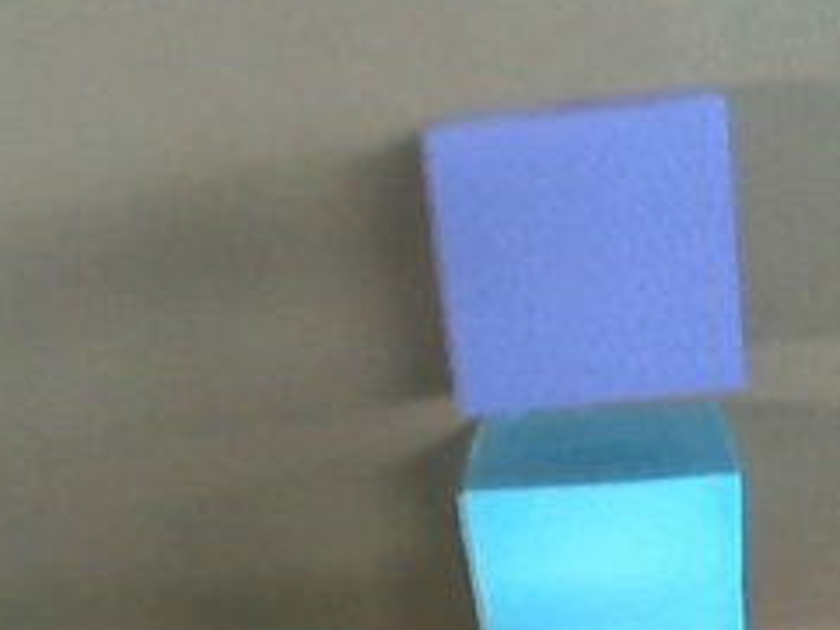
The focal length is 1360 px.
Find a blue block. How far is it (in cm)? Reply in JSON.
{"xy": [586, 232], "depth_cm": 27.6}
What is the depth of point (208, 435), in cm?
35.4
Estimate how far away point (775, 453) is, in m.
0.351
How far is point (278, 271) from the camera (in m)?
0.340
